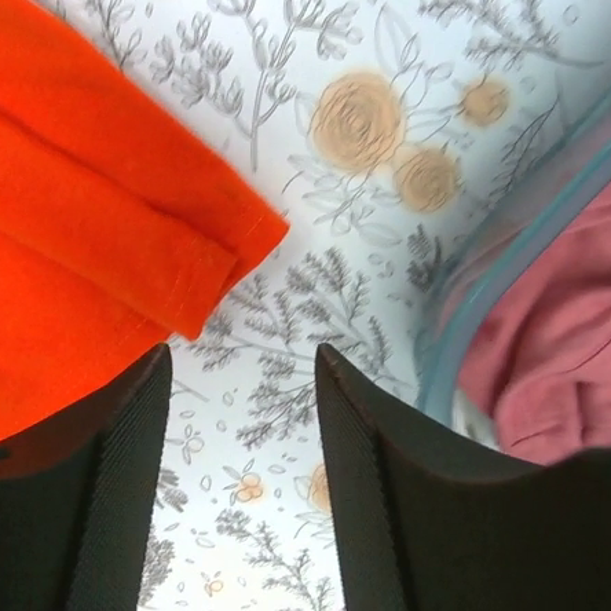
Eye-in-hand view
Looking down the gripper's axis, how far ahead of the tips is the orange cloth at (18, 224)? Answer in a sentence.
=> The fingertips would draw even with the orange cloth at (18, 224) after a forward move of 2.7 in.
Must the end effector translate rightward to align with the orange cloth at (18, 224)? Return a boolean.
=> false
